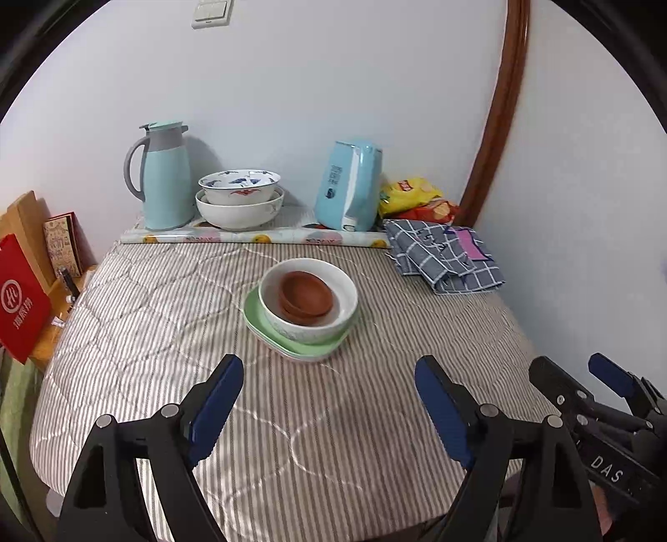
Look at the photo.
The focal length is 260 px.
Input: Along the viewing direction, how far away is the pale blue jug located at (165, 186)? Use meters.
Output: 0.422 m.
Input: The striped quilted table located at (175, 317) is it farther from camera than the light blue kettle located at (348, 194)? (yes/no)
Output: No.
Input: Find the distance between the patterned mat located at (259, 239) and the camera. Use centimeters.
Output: 48.7 cm.
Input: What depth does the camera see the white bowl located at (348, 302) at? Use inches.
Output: 12.9 in.
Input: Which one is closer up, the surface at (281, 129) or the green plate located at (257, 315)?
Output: The green plate located at (257, 315).
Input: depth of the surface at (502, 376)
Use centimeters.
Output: 34.7 cm.
